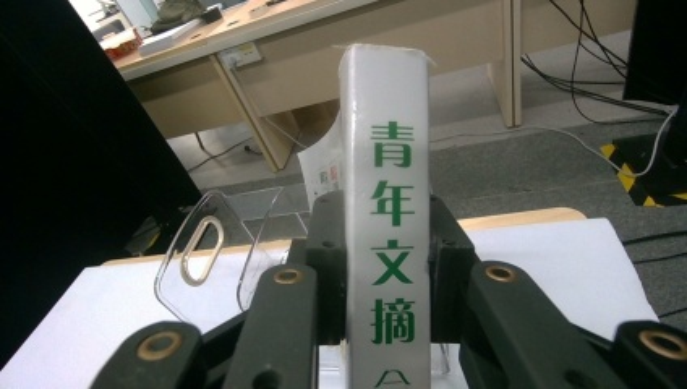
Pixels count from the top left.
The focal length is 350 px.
(1) What's the distance to the holder at <213, 258> from the camera position (meters)? Answer in JSON.
Solution: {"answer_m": 0.38}
(2) quick check: the spot at <229, 167> or the spot at <444, 188> closer to cam? Answer in JSON.
Solution: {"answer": "spot at <444, 188>"}
(3) As seen in the photo, which lies farther from the camera: the spot at <558, 260> or the spot at <370, 312>? Answer in JSON.
Solution: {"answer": "spot at <558, 260>"}
(4) Who is nearer to the camera, the spot at <666, 229> or the spot at <67, 156>? Answer in JSON.
Solution: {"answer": "spot at <666, 229>"}
